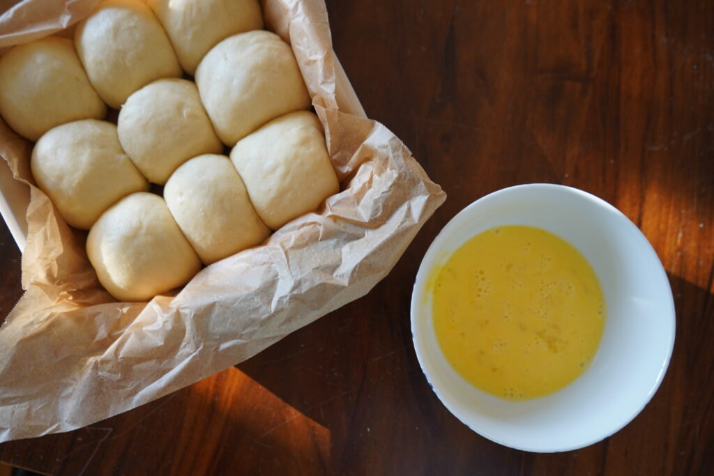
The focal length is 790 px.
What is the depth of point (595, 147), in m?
0.448
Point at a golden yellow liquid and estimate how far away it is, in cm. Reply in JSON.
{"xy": [518, 311], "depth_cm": 41.8}
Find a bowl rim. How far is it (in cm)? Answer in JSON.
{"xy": [422, 290], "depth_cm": 38.2}
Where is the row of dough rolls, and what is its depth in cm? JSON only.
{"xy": [213, 208], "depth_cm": 39.9}
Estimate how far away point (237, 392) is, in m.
0.437
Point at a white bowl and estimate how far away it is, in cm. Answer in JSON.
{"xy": [621, 335], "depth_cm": 41.0}
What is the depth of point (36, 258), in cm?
39.3
